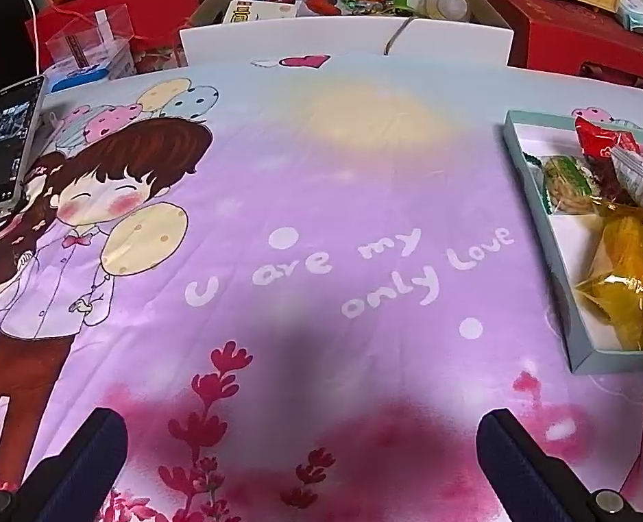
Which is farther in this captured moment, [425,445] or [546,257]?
[546,257]

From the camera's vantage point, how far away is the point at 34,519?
0.05 m

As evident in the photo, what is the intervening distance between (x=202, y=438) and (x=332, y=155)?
22.6cm

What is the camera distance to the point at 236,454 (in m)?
0.19

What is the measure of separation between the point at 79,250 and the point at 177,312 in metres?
0.10

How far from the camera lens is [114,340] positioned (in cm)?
22.9

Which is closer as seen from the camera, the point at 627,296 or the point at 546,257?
the point at 627,296

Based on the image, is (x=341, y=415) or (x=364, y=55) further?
(x=364, y=55)

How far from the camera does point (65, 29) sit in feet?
1.56

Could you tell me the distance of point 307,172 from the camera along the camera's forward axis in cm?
31.0

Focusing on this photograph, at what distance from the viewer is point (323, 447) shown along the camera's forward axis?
19.0cm

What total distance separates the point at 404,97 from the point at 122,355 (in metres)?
0.33

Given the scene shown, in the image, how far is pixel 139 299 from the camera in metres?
0.25

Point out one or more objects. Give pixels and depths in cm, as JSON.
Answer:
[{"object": "glossy smartphone", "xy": [3, 153], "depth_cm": 32.0}, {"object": "printed cotton tablecloth", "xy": [301, 205], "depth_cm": 29.0}]

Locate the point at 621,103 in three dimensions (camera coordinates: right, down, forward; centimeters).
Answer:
(36.8, -20.0, 39.4)

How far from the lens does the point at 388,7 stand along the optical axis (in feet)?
1.92

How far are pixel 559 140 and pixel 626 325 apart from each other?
0.20 m

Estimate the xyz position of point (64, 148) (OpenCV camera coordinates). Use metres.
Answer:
(-0.255, -0.118, 0.356)
